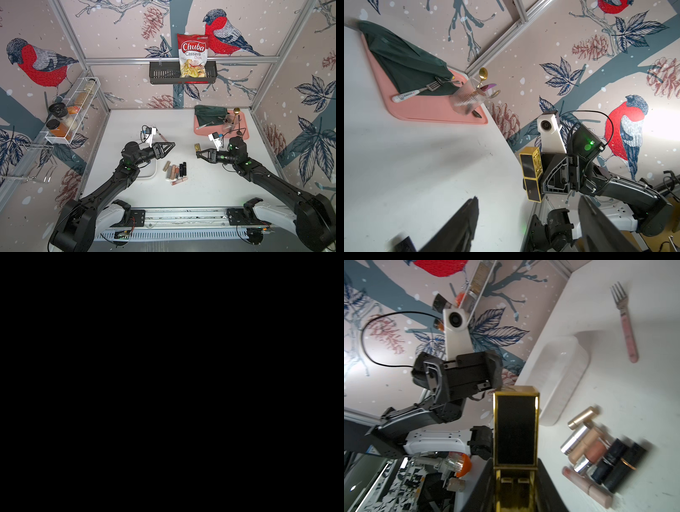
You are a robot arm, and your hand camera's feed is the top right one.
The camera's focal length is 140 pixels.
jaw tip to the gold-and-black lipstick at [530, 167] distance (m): 0.10
